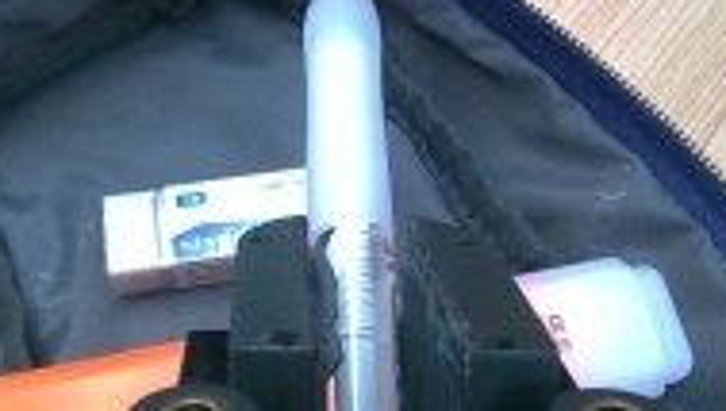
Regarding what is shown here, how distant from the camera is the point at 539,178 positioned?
0.17 metres

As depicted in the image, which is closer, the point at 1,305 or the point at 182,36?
the point at 1,305

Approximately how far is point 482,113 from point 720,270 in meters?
0.06

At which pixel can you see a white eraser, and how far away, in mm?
(197, 232), 155 mm

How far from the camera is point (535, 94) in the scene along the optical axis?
0.17 meters

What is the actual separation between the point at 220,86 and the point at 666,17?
0.12 m

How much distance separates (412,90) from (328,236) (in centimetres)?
8.1

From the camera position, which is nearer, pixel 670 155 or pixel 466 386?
pixel 466 386

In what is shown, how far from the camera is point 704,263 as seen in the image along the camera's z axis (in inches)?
6.27

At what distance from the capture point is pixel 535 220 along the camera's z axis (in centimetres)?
16.8

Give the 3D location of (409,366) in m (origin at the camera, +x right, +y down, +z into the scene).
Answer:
(0.005, 0.019, 0.096)

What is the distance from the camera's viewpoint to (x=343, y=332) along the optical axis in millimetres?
97

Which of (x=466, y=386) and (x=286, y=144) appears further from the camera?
(x=286, y=144)

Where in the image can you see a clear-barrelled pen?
(347,132)

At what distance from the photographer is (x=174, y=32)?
185 mm

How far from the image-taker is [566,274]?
0.476 ft

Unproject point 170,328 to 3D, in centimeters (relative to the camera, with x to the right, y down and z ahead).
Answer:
(-3.7, 2.3, 15.5)

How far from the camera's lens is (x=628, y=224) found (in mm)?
164

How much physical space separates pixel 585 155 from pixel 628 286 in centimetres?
3.4
